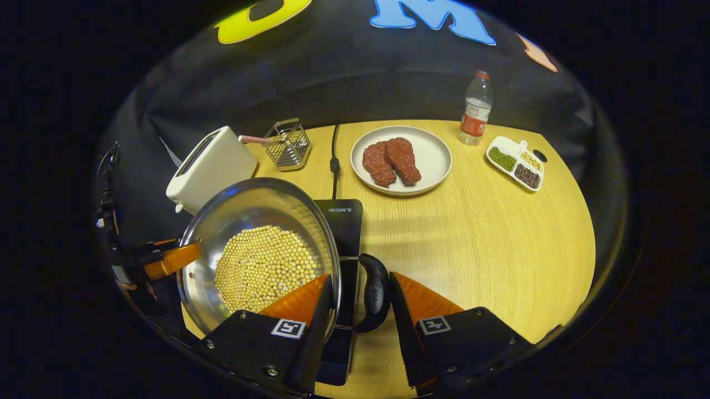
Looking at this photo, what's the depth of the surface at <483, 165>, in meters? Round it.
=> 0.32 meters
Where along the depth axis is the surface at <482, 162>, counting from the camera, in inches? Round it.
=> 13 inches
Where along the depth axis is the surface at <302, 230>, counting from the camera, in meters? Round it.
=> 0.20 meters
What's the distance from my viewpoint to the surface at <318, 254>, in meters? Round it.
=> 0.18 meters
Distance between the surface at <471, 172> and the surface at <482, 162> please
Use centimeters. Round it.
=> 6 centimeters
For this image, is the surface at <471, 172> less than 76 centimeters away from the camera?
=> yep
